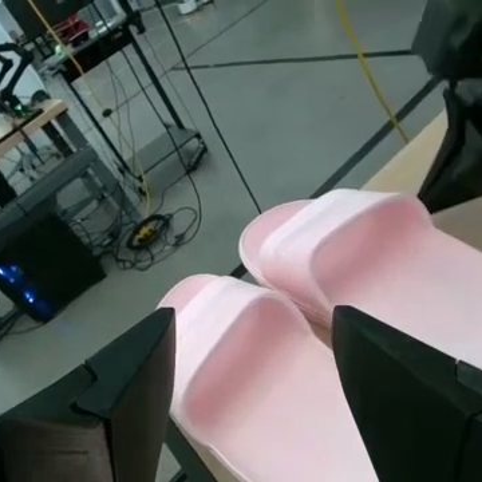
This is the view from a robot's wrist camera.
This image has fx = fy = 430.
[request] Camera view: the pink slide at (x=348, y=248) left or right of the gripper?
[reply] Going by the photo, right.
[request] Along the gripper's pointing direction, would the pink slide at (x=348, y=248) lie beyond a 30 centimetres advance?
[reply] no
